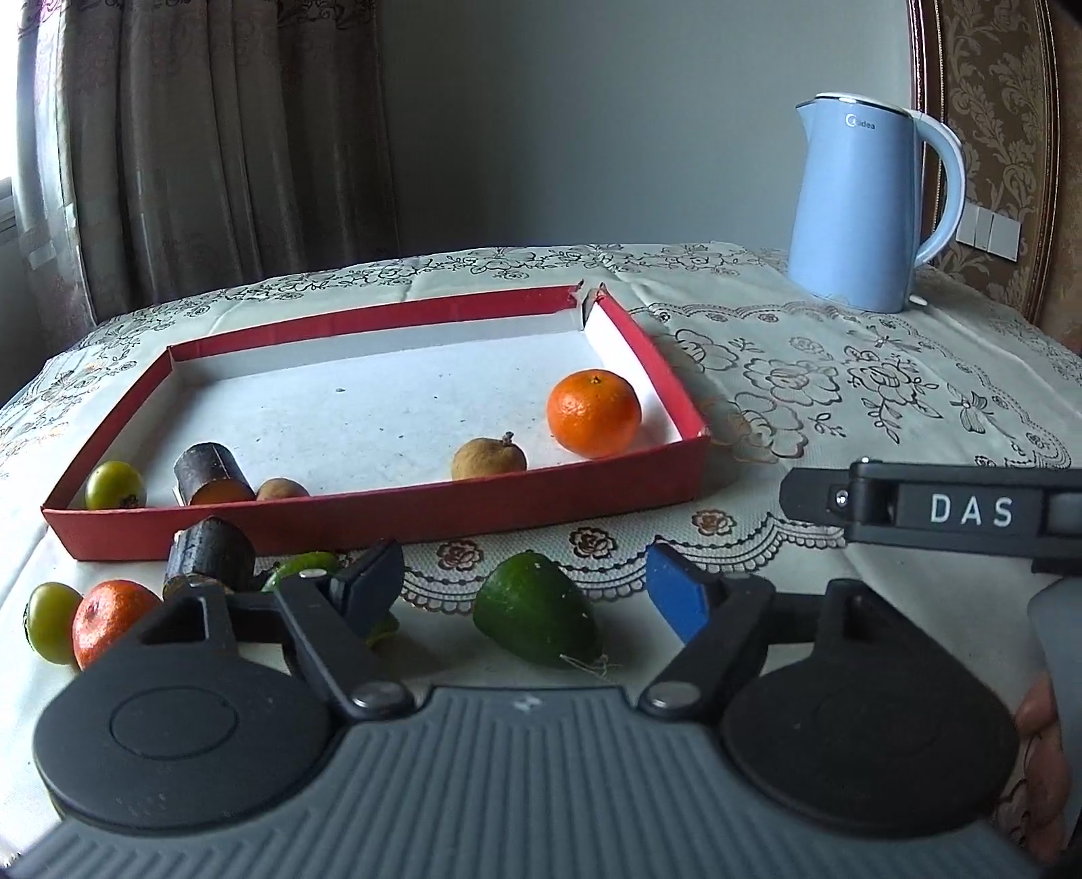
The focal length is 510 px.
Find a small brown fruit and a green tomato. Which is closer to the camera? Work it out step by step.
Small brown fruit: at (482, 456), depth: about 20.4 cm
Green tomato: at (114, 486), depth: about 17.9 cm
Depths: 17.9 < 20.4
Closer to the camera: green tomato
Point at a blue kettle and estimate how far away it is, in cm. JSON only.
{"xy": [858, 248], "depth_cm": 41.7}
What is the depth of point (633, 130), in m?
0.95
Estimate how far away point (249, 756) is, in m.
0.04
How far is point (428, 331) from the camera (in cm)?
34.0
